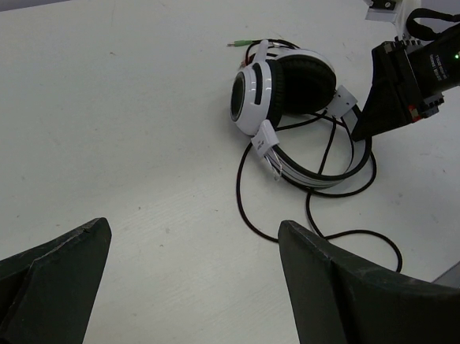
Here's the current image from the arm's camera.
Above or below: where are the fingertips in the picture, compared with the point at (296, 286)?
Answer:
above
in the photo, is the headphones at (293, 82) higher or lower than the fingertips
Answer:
higher
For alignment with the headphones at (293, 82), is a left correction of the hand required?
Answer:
no
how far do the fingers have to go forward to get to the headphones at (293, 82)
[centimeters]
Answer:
29.4 centimeters
